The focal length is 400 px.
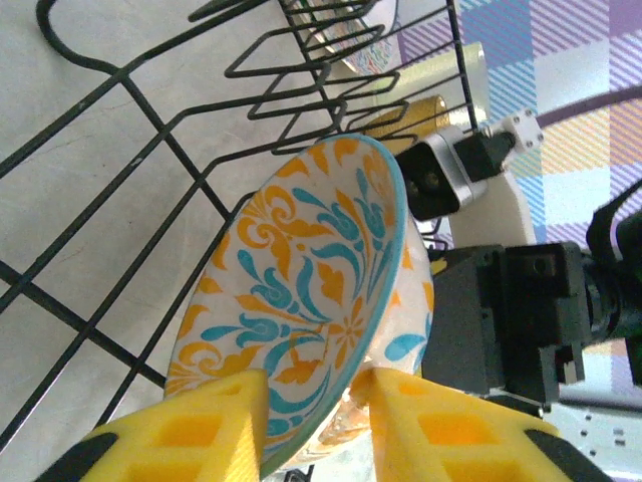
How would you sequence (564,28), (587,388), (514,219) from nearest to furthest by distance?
(514,219) → (564,28) → (587,388)

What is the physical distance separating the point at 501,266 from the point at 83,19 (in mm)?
207

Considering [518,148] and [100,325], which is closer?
[100,325]

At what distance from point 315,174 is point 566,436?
450mm

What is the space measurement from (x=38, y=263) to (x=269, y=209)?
0.278ft

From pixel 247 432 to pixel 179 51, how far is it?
19.9 centimetres

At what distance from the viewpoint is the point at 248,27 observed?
25.5 centimetres

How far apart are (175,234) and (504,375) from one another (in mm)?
167

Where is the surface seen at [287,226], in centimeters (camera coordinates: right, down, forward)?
(-1.1, -0.6, 15.1)

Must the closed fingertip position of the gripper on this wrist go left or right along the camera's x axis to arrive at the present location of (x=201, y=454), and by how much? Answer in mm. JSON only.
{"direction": "left", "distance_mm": 18}

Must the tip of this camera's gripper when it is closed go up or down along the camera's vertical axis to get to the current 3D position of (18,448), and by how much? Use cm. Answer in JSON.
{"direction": "down", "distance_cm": 3.5}

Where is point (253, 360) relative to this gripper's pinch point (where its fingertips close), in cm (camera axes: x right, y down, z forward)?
(-2.2, 0.6, 4.5)

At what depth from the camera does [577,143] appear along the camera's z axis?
0.583m

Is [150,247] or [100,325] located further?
[150,247]

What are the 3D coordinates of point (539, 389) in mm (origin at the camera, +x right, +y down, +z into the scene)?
(93, 61, 161)

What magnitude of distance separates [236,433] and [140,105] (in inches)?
6.44

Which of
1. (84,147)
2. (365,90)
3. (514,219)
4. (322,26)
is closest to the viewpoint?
(84,147)

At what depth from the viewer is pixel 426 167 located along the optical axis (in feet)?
0.674

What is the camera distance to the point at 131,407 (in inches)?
6.67

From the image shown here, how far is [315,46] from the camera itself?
0.315 metres

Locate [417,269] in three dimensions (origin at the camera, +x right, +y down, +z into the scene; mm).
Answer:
(25, 7, 96)

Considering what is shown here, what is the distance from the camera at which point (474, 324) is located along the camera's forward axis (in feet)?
0.537

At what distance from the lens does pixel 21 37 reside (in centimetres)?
14.1

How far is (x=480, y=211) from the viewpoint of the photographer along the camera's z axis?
0.686 feet

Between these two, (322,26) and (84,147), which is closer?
(84,147)

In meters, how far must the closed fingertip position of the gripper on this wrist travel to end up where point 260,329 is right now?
0.054

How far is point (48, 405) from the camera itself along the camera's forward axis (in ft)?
0.464
